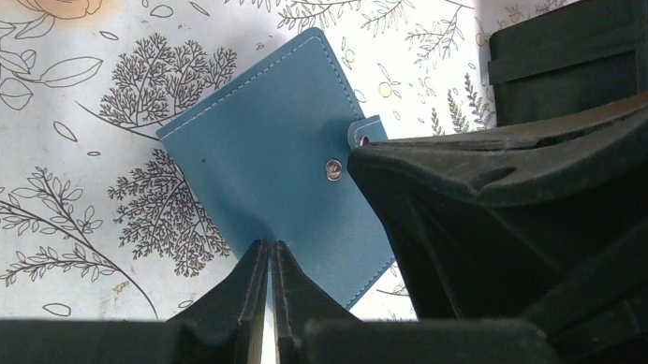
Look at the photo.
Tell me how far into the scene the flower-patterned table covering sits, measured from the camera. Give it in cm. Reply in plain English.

Estimated at 13.1 centimetres.

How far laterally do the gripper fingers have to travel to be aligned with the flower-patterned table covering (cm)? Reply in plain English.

Close to 7.4 centimetres left.

